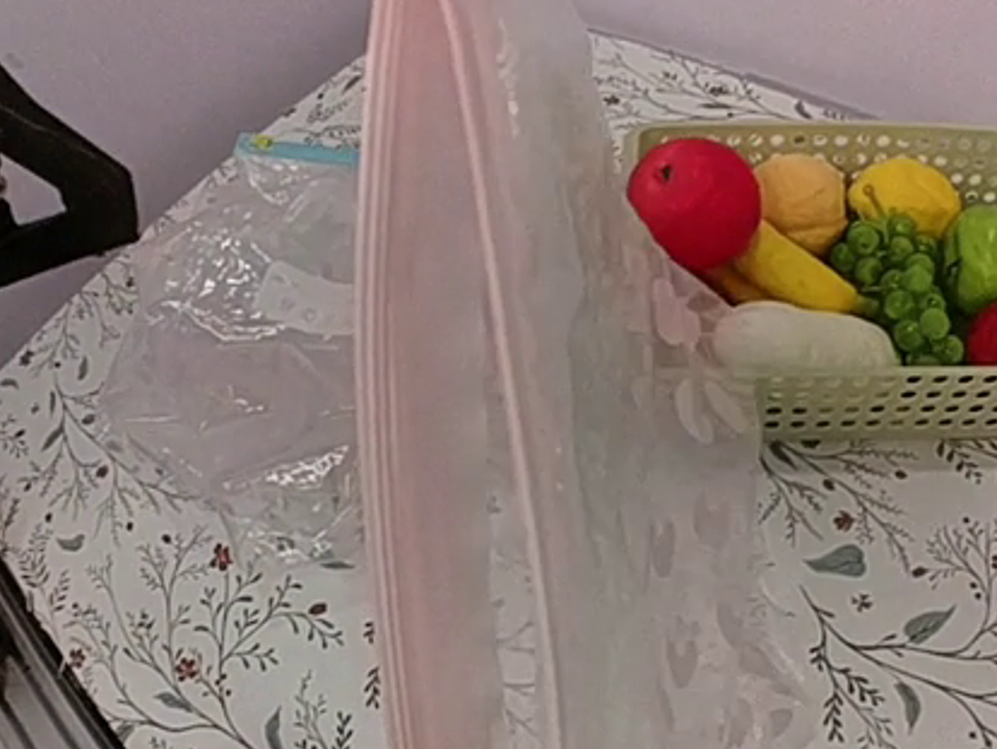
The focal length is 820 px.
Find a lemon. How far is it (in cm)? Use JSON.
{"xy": [906, 186], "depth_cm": 48.5}
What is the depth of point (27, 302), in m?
0.681
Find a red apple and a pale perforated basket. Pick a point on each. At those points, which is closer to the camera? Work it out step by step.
Red apple: pixel (697, 198), depth ~ 42.8 cm
Pale perforated basket: pixel (995, 167), depth ~ 50.2 cm
Comparison: 42.8 < 50.2
Closer to the camera: red apple
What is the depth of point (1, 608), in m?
0.498
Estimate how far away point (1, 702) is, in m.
0.457
